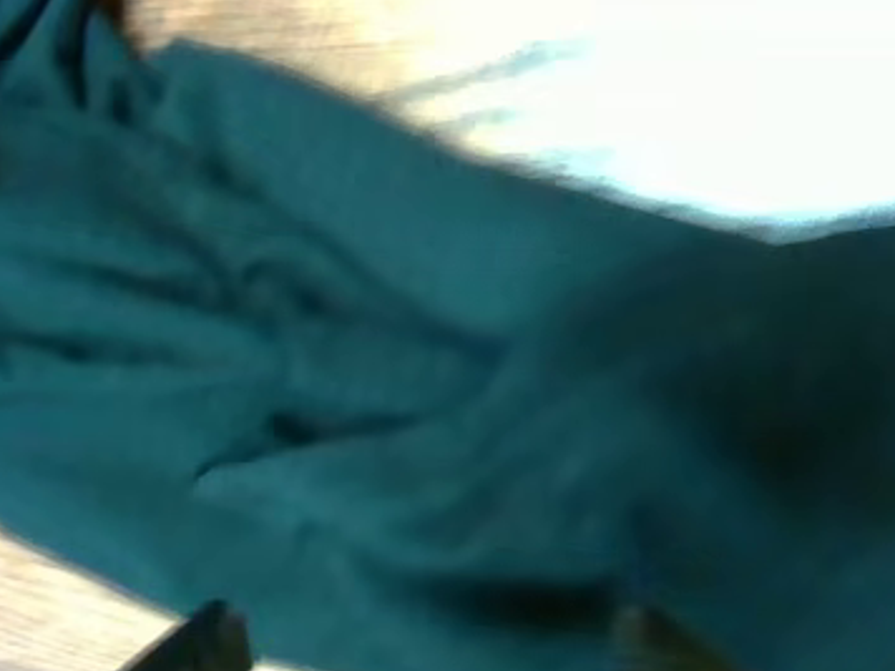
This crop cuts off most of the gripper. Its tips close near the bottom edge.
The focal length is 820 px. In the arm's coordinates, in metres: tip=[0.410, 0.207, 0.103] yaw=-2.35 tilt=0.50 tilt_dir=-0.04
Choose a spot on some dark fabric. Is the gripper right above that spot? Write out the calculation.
Dark fabric: at (370, 390)
Going straight down, the gripper lands at: (571, 480)
Gap right in the picture ≈ -0.049 m
Gap up in the picture ≈ 0.018 m
Picture right, in the arm's axes = (cos(yaw), sin(yaw)) = (cos(-2.35), sin(-2.35)) = (-0.703, -0.711)
Picture up, in the arm's axes = (-sin(yaw), cos(yaw)) = (0.711, -0.703)
Move = gap right × picture right + gap up × picture up = -0.049 × (-0.703, -0.711) + 0.018 × (0.711, -0.703) = (0.047, 0.022) m
Target = tip + move = (0.410, 0.207) + (0.047, 0.022) = (0.457, 0.229) m
Distance to move = √(0.047² + 0.022²) = 0.052 m
Lined up (within 0.02 m)? 0.052 ≥ 0.02, so no
